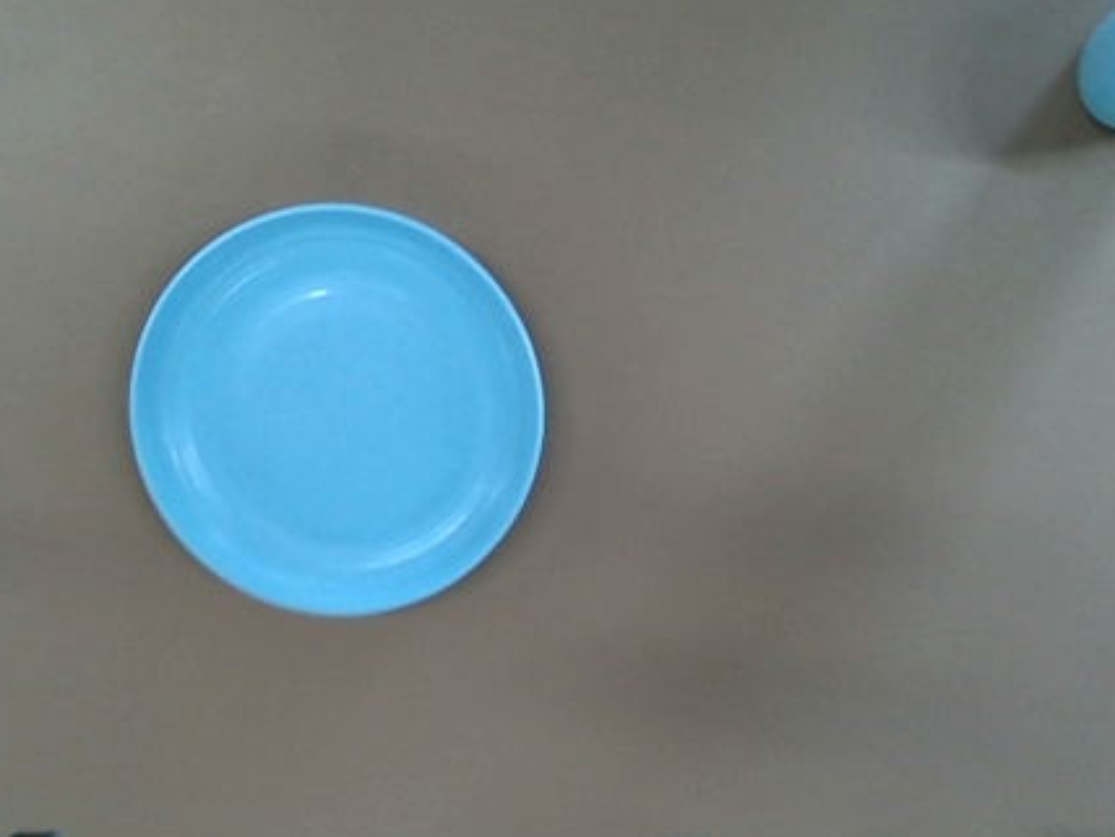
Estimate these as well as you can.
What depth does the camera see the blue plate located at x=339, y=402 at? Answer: 50.0 cm.
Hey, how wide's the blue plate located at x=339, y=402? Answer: 19.9 cm.
